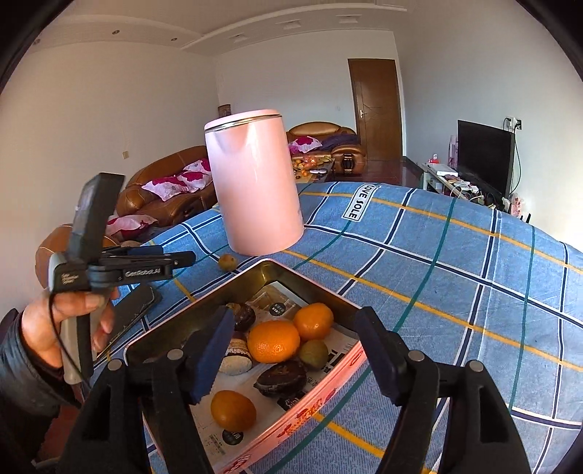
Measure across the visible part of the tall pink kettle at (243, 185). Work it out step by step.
Actual size ≈ 12.1 cm
Edges: (216, 191), (294, 175)
Size in the image = √((294 - 216)² + (191 - 175)²) = 80 px
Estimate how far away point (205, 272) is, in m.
0.330
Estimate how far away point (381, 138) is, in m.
3.615
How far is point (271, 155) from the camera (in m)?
0.287
